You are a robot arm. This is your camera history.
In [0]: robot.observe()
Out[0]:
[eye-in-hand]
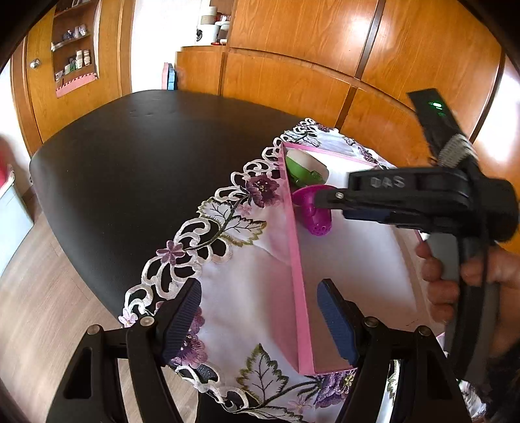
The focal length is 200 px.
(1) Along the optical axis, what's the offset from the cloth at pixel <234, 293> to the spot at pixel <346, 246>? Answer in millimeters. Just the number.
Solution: 49
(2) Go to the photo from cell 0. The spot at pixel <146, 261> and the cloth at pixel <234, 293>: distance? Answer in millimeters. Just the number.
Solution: 88
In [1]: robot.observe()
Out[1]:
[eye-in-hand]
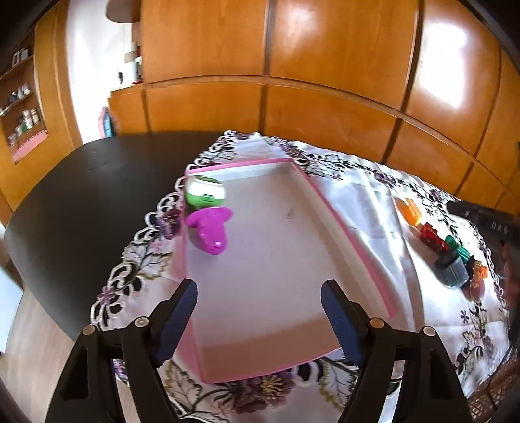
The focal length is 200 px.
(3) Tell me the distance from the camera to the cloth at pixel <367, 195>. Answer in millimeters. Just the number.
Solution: 343
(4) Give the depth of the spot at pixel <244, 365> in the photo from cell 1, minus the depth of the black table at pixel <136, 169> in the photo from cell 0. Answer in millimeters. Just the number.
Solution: -101
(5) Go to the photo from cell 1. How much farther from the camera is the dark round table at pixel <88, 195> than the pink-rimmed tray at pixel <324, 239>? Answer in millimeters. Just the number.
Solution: 55
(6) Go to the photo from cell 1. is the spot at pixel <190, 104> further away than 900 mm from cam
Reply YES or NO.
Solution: NO
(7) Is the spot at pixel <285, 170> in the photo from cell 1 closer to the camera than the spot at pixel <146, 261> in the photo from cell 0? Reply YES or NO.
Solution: NO
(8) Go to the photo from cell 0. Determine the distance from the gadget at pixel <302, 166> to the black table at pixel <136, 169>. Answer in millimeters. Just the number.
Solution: 234
